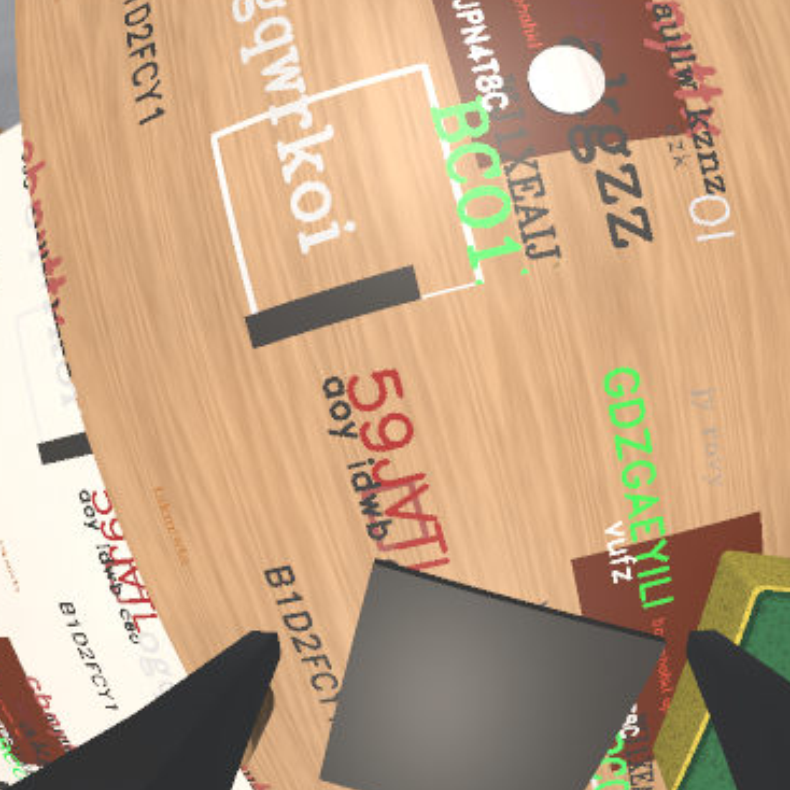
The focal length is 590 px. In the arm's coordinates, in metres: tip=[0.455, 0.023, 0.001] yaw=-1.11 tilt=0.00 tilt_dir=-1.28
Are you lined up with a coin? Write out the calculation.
Coin: at (567, 80)
Spot straight below the gripper: (482, 586)
Gap right in the image ≈ 0.023 m
Gap up in the image ≈ 0.150 m
Image right, in the arm's axes = (cos(yaw), sin(yaw)) = (cos(-1.11), sin(-1.11)) = (0.445, -0.896)
Image up, in the arm's axes = (-sin(yaw), cos(yaw)) = (0.896, 0.445)
Move = gap right × image right + gap up × image up = 0.023 × (0.445, -0.896) + 0.150 × (0.896, 0.445) = (0.145, 0.046) m
Target = tip + move = (0.455, 0.023) + (0.145, 0.046) = (0.600, 0.069) m
Distance to move = √(0.145² + 0.046²) = 0.152 m
Lined up (within 0.02 m)? 0.152 ≥ 0.02, so no
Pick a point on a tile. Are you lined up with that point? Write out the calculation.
Tile: at (481, 700)
Spot straight below the gripper: (482, 586)
Gap right in the image ≈ -0.001 m
Gap up in the image ≈ -0.042 m
Image right, in the arm's axes = (cos(yaw), sin(yaw)) = (cos(-1.11), sin(-1.11)) = (0.445, -0.896)
Image up, in the arm's axes = (-sin(yaw), cos(yaw)) = (0.896, 0.445)
Move = gap right × image right + gap up × image up = -0.001 × (0.445, -0.896) + (-0.042) × (0.896, 0.445) = (-0.038, -0.018) m
Target = tip + move = (0.455, 0.023) + (-0.038, -0.018) = (0.417, 0.005) m
Distance to move = √((-0.038)² + (-0.018)²) = 0.042 m
Lined up (within 0.02 m)? 0.042 ≥ 0.02, so no
